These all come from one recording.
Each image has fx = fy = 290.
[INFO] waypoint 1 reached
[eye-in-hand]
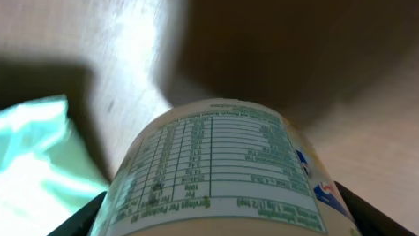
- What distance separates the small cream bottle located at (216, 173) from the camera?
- ~6.2 cm
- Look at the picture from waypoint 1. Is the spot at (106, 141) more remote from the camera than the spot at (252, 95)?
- yes
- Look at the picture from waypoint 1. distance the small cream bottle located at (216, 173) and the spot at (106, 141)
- ~8.9 cm
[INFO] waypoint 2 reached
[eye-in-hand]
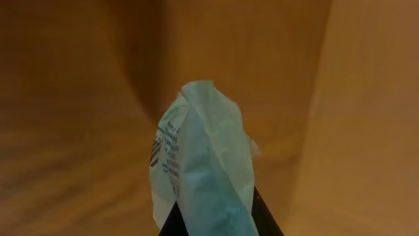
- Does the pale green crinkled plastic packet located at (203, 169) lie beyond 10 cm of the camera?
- no
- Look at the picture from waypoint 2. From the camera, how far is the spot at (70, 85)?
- ~16.9 cm
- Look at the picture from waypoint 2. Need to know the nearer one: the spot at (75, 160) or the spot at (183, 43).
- the spot at (75, 160)
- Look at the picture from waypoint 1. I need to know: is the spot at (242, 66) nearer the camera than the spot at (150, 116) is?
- yes
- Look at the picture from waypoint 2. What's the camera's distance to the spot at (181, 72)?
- ~23.2 cm
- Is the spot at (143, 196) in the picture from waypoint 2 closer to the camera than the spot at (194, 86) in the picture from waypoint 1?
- no
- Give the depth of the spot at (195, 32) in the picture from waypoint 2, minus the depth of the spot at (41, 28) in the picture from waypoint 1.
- 13.5 cm
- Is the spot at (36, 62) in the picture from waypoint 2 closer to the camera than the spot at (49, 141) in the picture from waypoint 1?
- no
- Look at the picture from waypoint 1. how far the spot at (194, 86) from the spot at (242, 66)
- ~2.0 cm
